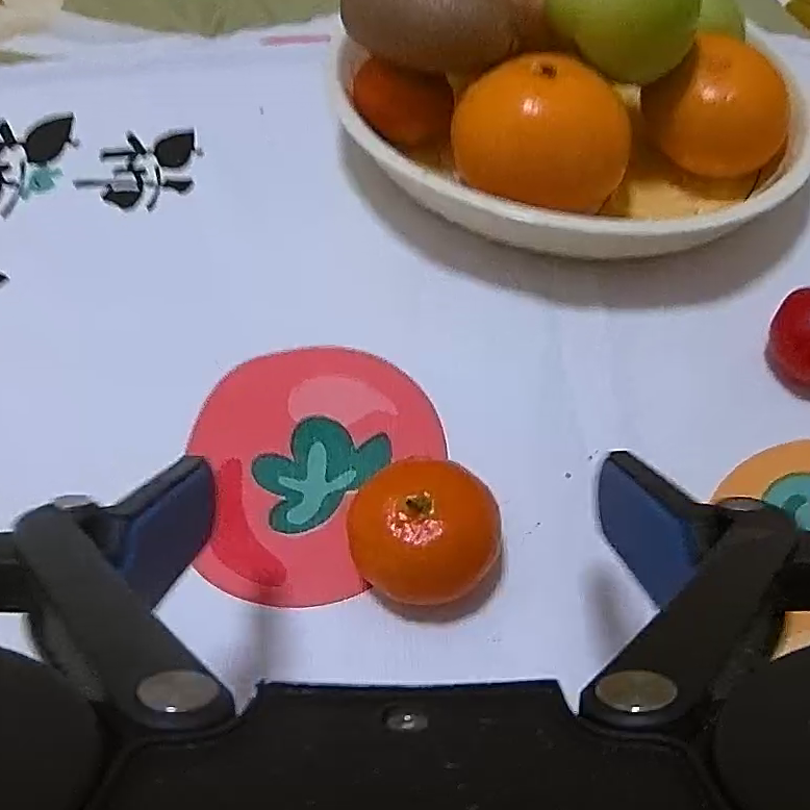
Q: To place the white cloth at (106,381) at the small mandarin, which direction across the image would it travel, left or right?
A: right
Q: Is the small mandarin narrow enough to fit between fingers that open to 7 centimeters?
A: yes
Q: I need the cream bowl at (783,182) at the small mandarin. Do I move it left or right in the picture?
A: left
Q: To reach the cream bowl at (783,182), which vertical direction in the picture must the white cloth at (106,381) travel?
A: up
